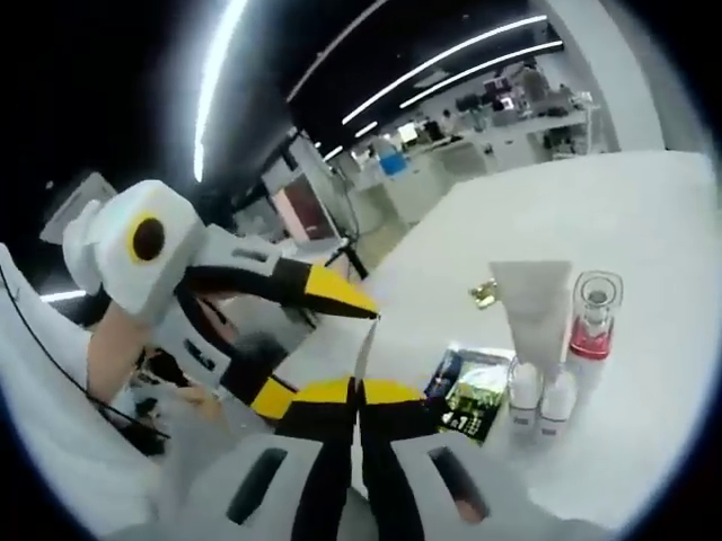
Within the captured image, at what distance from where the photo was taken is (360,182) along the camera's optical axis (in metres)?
3.332

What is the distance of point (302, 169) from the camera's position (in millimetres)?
590

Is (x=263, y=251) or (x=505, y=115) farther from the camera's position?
(x=505, y=115)

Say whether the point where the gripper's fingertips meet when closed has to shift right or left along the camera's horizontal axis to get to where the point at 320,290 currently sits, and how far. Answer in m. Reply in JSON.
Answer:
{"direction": "left", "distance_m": 0.033}

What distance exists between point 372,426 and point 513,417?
176 mm

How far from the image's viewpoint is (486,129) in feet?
10.204

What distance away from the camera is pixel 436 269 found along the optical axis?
55.3cm

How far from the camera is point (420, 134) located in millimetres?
4006

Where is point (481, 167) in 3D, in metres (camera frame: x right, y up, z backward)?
(1.017, 0.862, -1.641)

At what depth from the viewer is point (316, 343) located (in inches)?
22.27

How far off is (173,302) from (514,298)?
23.2 cm

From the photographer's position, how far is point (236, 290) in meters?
0.150

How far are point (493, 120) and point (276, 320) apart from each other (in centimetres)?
429.6

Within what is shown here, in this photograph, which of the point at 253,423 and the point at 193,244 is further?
the point at 253,423

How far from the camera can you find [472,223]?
2.109ft

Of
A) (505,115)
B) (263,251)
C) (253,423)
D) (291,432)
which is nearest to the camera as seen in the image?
(291,432)

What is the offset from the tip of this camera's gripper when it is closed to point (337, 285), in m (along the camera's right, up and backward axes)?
(-0.023, 0.047, -0.017)

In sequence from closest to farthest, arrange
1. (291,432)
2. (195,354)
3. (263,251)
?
(291,432) → (195,354) → (263,251)

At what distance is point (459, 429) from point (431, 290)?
0.319 m

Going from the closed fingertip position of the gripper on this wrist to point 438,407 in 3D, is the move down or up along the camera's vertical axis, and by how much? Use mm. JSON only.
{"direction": "down", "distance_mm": 119}

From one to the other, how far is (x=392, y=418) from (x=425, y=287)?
0.464 m

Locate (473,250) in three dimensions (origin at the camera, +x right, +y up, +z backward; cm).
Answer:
(27.7, 5.1, -52.4)

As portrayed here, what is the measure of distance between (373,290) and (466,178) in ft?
5.628

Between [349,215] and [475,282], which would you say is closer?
[475,282]

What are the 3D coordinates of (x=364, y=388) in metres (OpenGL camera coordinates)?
(0.003, -0.050, -0.095)

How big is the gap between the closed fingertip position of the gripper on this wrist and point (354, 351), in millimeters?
352

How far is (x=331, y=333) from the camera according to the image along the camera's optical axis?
1.872 feet
